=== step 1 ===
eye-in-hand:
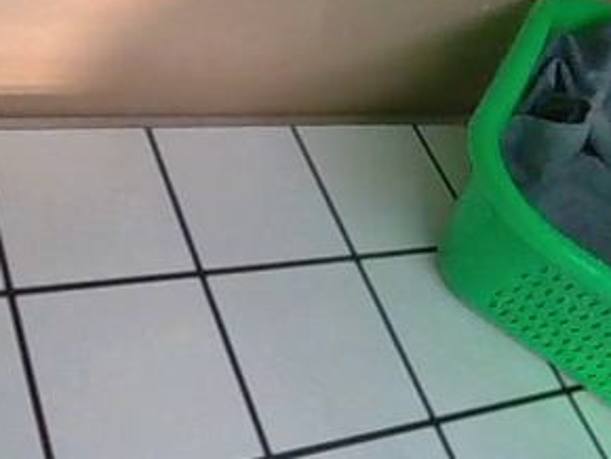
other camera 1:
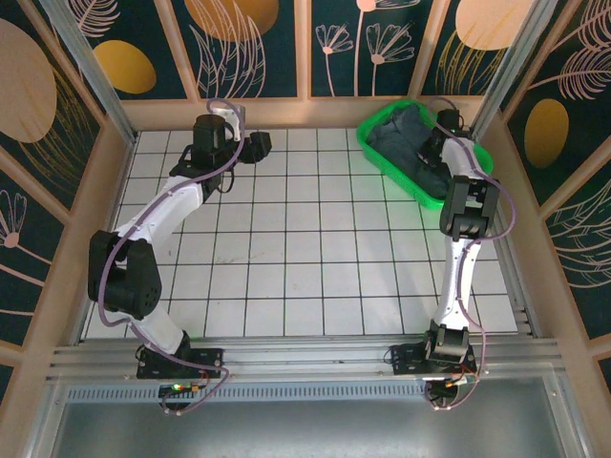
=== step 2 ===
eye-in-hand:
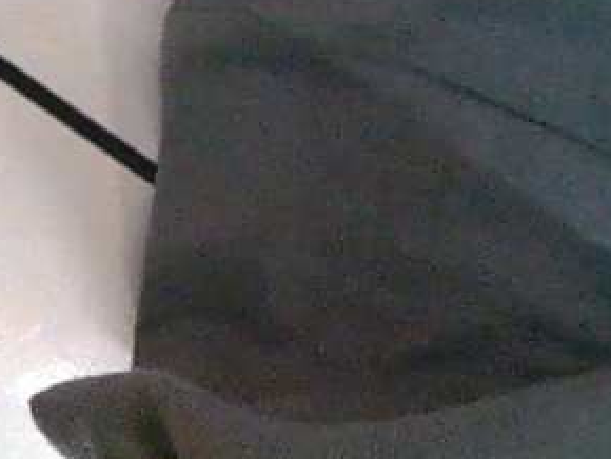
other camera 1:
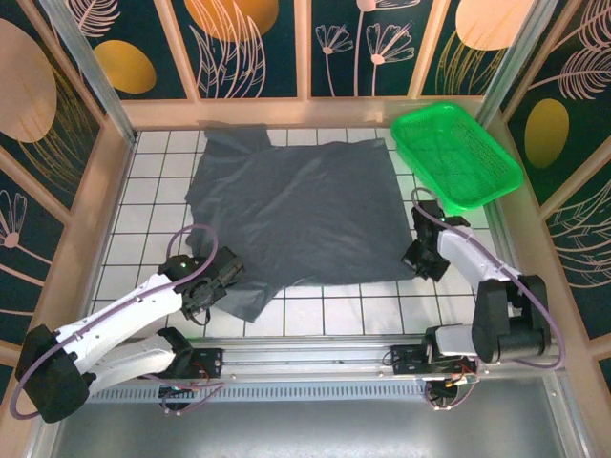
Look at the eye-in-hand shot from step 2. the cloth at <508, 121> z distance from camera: 15.7 centimeters
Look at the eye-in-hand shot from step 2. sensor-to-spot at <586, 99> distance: 15.8 centimeters
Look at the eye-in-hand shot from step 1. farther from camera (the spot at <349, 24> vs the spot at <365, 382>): the spot at <349, 24>
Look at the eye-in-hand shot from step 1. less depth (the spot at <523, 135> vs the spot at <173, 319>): the spot at <173, 319>
